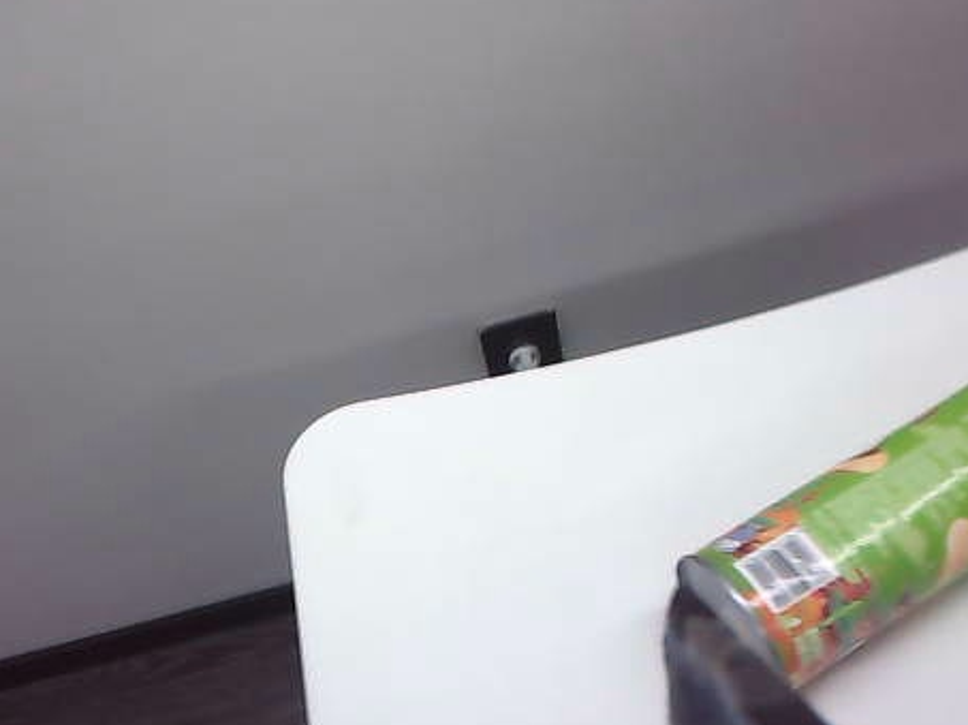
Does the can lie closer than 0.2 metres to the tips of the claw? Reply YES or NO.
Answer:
NO
